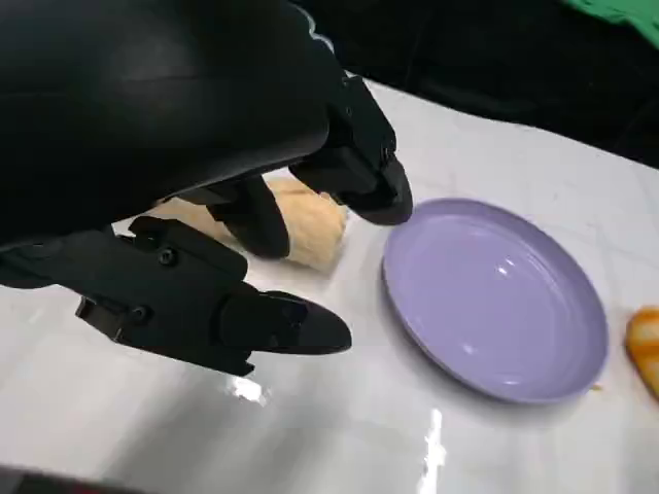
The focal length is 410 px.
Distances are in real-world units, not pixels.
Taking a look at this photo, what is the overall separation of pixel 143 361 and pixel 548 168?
50.3cm

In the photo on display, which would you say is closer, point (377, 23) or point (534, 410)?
point (534, 410)

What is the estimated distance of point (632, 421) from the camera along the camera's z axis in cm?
30.9

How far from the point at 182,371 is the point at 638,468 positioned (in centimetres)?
32.5

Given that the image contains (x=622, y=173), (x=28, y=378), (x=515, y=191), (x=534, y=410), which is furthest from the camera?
(x=622, y=173)

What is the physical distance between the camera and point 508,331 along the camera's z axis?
0.334 m

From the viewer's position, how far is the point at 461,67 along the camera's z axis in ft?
2.598

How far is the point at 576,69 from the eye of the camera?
0.730 meters

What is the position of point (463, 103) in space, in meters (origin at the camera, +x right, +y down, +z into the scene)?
(0.268, -0.304, 0.841)

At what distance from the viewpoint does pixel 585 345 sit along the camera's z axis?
1.086ft

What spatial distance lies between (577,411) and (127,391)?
0.319 metres

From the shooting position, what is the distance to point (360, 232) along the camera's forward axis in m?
0.375

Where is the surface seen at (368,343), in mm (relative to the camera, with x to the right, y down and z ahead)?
(25, 71, 304)

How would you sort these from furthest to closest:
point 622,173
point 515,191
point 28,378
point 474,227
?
point 622,173, point 515,191, point 474,227, point 28,378

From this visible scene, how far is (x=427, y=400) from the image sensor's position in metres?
0.285

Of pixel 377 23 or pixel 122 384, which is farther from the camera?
pixel 377 23

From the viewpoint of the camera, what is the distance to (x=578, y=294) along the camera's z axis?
14.24 inches

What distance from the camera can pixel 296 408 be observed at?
26.4 centimetres

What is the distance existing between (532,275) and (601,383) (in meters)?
0.104

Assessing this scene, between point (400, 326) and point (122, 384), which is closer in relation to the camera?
point (122, 384)

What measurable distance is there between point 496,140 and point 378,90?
0.171 metres

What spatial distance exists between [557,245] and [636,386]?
134mm

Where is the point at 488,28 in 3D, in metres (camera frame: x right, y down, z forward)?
(0.279, -0.403, 0.731)
